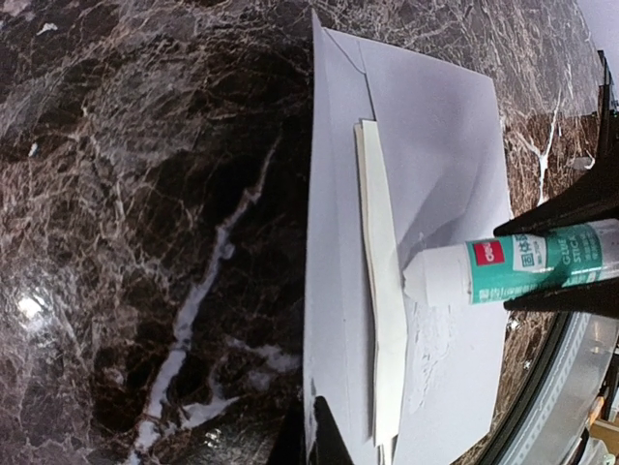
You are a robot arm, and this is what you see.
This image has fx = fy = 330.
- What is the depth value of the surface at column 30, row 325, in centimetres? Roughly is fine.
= 7
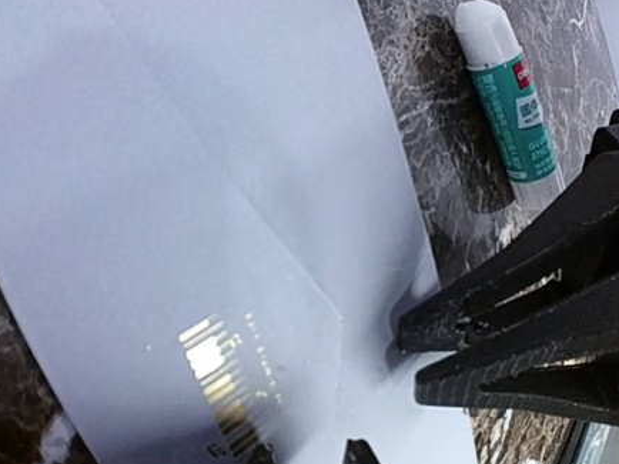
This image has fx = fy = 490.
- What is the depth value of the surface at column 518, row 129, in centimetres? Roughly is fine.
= 17
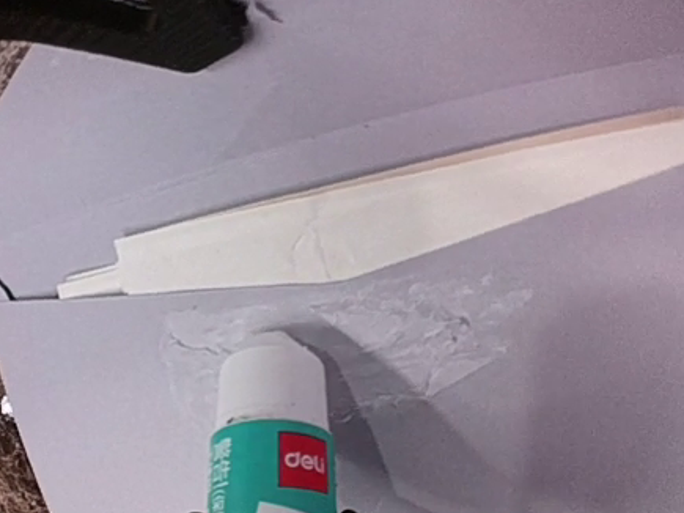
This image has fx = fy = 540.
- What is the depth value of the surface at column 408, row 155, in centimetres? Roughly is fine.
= 10
